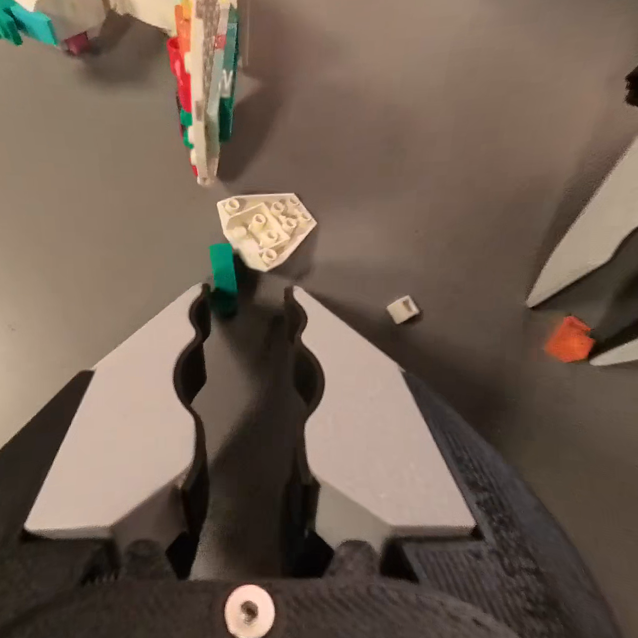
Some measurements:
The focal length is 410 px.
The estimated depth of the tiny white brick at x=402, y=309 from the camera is 159 millimetres.
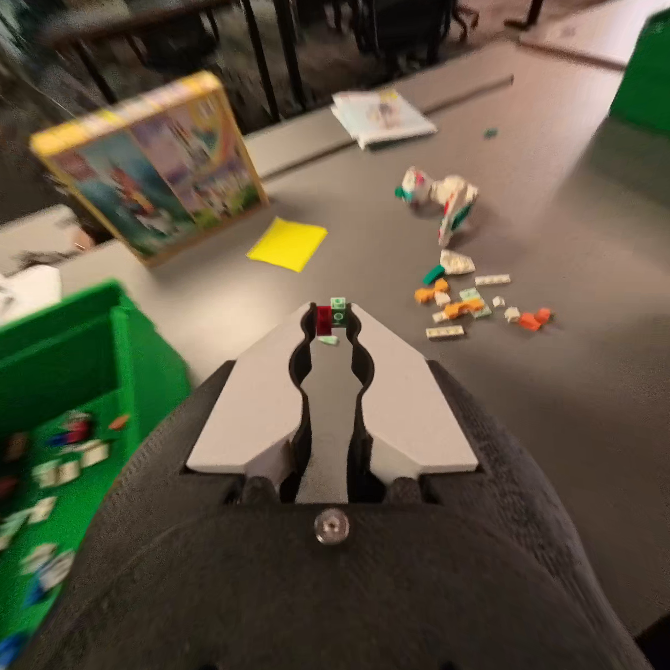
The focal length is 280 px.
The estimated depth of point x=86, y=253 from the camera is 416 millimetres.
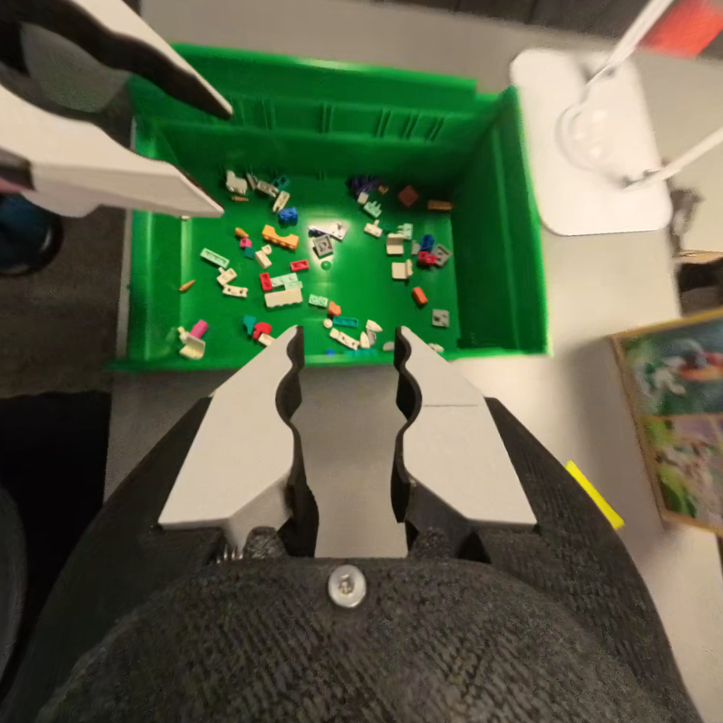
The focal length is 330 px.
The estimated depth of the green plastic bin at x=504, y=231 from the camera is 264 millimetres.
